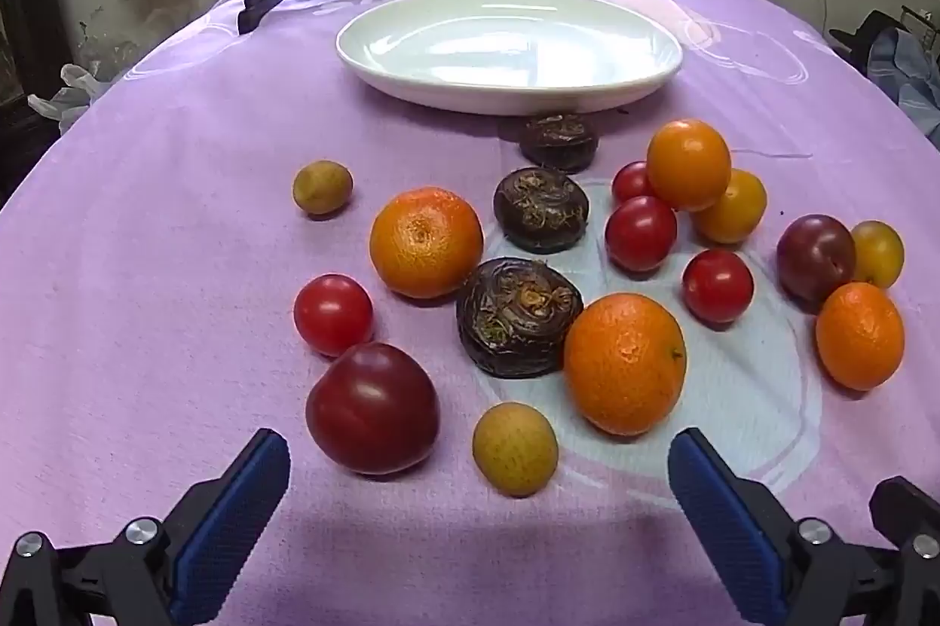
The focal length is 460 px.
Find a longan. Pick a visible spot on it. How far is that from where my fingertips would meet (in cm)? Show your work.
Where the fingertips would meet: pixel (476, 426), depth ≈ 13.1 cm
Longan: pixel (514, 449), depth ≈ 12.5 cm
Ahead = object depth − fingertip depth = 12.5 − 13.1 = -0.6 cm
Right of the fingertips ≈ 1.0 cm
Down from the fingertips ≈ 0.5 cm
Total distance = √(ahead² + right² + down²) = √((-0.6)² + 1.0² + 0.5²) = 1.3 cm
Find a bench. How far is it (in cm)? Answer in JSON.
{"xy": [106, 261], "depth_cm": 19.5}
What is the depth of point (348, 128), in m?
0.26
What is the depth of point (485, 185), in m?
0.23
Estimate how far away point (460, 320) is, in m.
0.16
